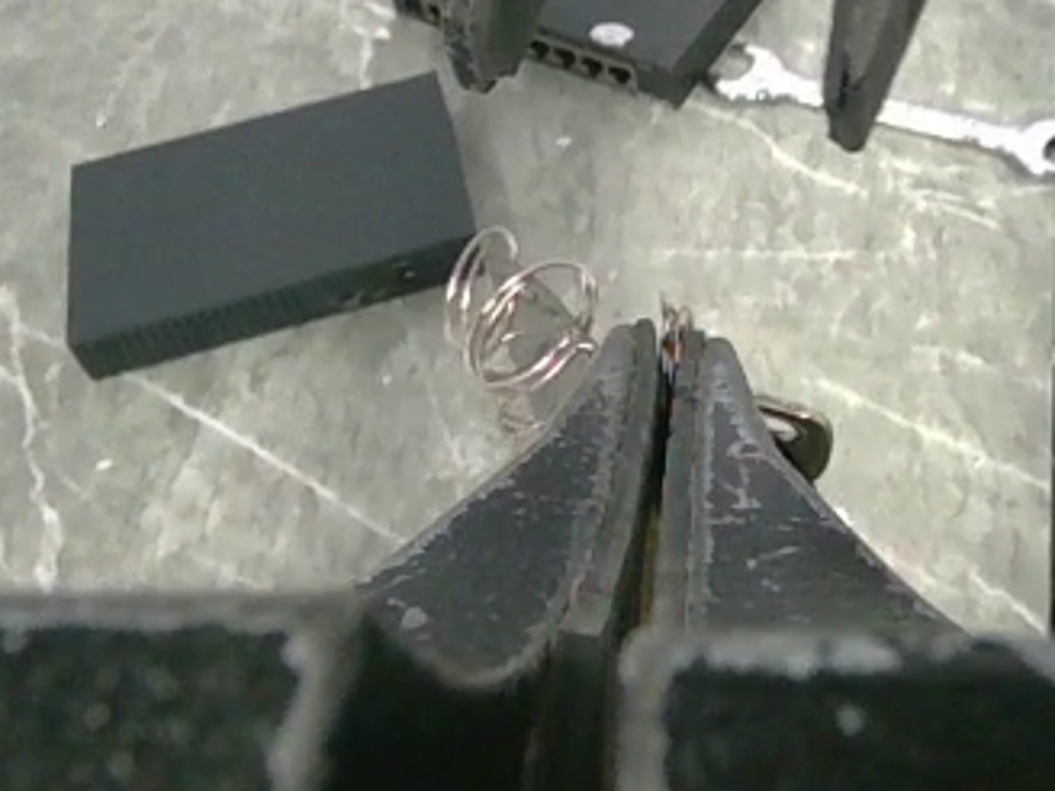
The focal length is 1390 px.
At its longest, the black box near (271, 220) measures roughly 16 cm.
